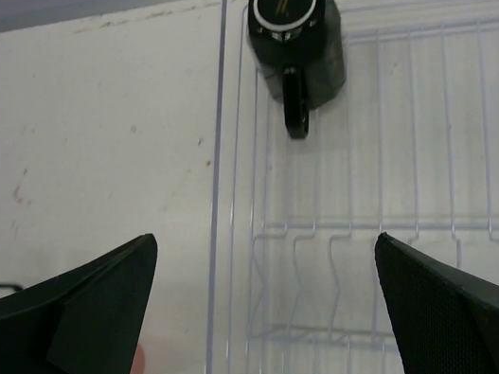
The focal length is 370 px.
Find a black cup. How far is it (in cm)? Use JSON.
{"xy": [293, 10], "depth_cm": 26.8}
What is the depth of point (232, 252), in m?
0.392
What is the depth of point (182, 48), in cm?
44.1
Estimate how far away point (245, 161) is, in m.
0.402
